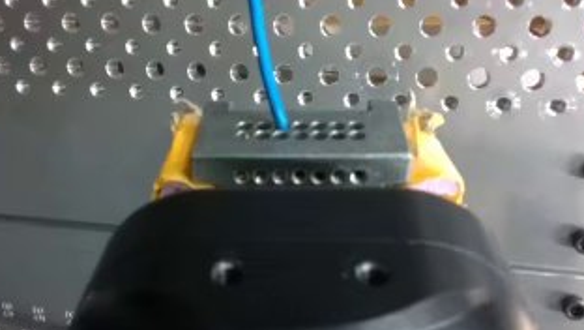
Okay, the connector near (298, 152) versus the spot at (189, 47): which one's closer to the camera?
The connector near (298, 152).
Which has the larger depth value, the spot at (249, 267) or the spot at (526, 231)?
The spot at (526, 231).
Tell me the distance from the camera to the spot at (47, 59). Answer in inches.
10.4 in.
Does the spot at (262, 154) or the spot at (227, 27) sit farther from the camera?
The spot at (227, 27).
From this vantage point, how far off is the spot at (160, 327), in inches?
2.5 in.
